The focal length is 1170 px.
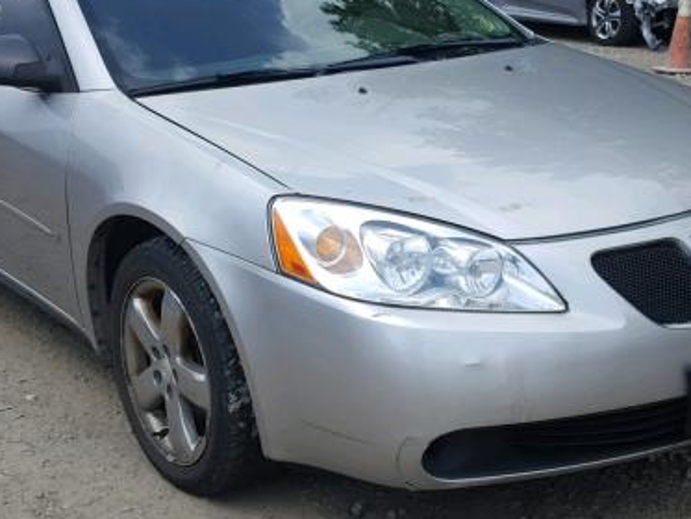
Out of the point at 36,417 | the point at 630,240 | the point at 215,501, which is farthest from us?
the point at 36,417

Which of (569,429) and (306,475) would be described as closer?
(569,429)

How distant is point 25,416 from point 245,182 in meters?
1.42

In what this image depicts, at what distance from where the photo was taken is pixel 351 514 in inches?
125

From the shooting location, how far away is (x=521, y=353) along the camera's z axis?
8.58 ft

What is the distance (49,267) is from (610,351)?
1.89 m

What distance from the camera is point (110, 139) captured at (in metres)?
3.31

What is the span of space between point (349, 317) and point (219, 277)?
0.42m

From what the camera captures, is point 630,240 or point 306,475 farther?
point 306,475

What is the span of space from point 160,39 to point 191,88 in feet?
0.89

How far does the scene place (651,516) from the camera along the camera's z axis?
10.2 feet

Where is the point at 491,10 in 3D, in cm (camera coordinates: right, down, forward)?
(56, -95, 441)

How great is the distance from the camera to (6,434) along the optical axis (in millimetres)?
3730

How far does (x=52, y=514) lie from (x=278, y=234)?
1.09m

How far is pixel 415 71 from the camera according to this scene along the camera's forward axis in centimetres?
366

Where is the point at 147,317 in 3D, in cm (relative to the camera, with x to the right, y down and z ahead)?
(-55, 16, 328)

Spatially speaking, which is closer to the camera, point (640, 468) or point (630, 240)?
point (630, 240)

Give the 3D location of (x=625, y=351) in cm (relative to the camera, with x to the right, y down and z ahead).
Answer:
(63, 21, 266)

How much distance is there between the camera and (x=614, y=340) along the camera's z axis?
2653 mm

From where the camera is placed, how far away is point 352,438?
276cm

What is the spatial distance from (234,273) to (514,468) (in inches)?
32.2

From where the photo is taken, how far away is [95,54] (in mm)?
3519

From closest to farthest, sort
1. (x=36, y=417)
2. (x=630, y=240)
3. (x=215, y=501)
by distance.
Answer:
(x=630, y=240), (x=215, y=501), (x=36, y=417)
